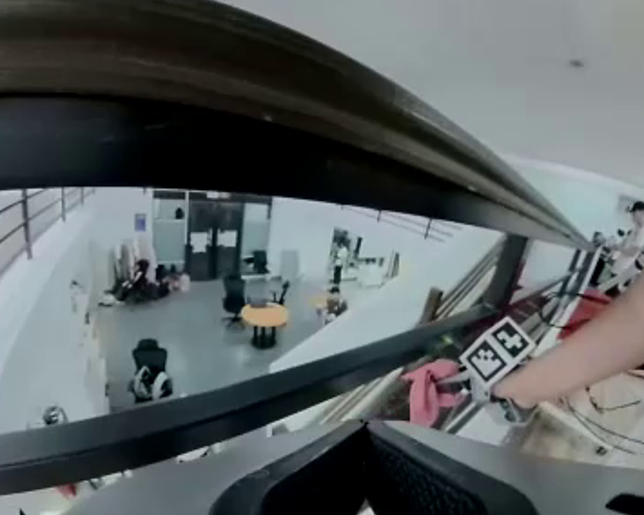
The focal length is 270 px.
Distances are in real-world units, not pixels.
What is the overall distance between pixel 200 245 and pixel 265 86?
873.2cm

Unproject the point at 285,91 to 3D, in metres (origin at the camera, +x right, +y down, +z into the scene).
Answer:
(-0.020, -0.086, 0.134)

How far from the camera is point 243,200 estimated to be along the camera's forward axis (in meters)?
8.510

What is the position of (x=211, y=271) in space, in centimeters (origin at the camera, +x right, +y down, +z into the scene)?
(-346.3, 38.3, 846.3)

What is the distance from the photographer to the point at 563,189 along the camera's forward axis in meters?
4.227

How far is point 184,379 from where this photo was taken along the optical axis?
4.531 meters

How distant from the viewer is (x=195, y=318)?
21.336 ft

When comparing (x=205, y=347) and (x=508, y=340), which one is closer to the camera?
(x=508, y=340)

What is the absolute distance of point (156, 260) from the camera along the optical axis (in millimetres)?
7406

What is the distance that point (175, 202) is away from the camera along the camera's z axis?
24.029 ft

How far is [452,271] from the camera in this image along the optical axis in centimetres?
346.9

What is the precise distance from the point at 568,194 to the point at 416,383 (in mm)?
6108

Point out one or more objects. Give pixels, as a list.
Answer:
- dark handrail [136, 126]

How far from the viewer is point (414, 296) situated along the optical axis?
3232 mm

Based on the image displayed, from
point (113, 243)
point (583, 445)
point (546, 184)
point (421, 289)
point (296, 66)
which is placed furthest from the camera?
point (113, 243)

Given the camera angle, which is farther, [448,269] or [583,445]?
[448,269]

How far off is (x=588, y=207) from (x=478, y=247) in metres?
2.912

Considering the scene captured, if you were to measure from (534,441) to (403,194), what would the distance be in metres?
1.701
